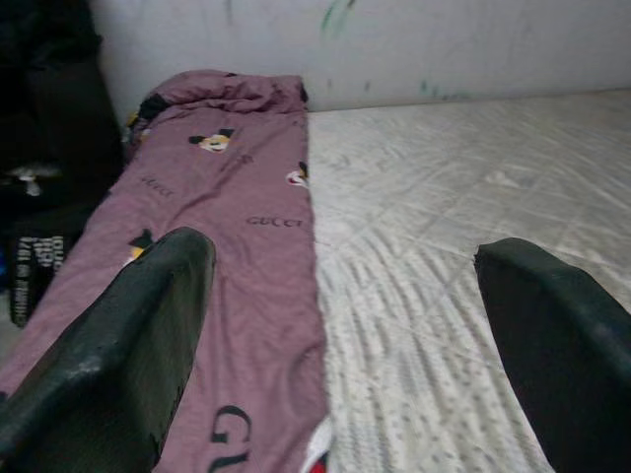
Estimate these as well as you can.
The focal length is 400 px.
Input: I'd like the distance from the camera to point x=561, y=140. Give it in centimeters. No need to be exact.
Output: 104 centimeters
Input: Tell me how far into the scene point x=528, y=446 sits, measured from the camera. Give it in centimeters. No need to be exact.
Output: 40 centimeters
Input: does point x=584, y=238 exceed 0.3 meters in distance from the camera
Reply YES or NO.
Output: YES
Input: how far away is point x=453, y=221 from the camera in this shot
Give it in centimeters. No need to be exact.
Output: 75 centimeters
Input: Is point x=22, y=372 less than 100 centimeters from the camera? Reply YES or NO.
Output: YES
